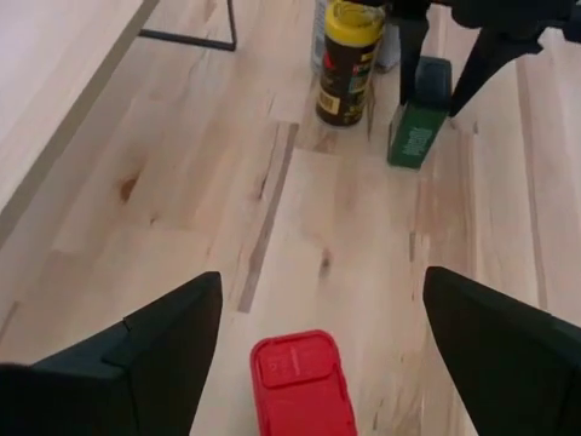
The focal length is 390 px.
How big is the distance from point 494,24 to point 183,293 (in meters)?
0.28

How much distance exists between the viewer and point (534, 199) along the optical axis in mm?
358

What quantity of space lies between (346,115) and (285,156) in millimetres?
71

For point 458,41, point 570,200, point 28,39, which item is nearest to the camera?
point 28,39

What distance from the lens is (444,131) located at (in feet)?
1.30

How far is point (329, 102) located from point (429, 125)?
9.4 cm

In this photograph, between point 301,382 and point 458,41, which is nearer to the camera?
point 301,382

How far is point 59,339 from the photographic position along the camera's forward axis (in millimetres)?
286

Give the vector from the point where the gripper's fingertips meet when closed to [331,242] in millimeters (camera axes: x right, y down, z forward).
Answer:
(25, 1, 222)

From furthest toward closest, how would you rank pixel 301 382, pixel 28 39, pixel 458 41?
pixel 458 41 → pixel 28 39 → pixel 301 382

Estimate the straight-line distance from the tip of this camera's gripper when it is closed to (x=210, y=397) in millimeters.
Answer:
203

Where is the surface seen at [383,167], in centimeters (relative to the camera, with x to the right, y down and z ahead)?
(8.7, -4.7, 37.1)

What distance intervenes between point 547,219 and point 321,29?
10.71 inches

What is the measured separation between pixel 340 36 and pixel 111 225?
244mm

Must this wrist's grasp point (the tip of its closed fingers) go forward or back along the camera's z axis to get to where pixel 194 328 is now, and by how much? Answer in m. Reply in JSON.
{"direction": "back", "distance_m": 0.024}

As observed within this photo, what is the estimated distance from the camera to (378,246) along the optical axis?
0.33 metres

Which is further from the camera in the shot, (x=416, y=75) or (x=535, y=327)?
(x=416, y=75)

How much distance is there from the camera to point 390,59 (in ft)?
1.39

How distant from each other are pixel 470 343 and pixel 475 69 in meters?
0.28

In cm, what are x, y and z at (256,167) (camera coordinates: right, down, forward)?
(-3.2, -4.7, 36.7)

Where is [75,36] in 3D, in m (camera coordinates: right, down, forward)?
(-0.127, -0.107, 0.230)

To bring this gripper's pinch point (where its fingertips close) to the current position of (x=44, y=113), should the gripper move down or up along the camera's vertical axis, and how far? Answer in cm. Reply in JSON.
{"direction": "up", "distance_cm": 7.4}

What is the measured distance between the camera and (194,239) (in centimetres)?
33.0

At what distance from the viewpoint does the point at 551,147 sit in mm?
388

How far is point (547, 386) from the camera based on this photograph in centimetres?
6.3

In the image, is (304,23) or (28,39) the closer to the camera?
(28,39)

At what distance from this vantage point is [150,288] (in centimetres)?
30.8
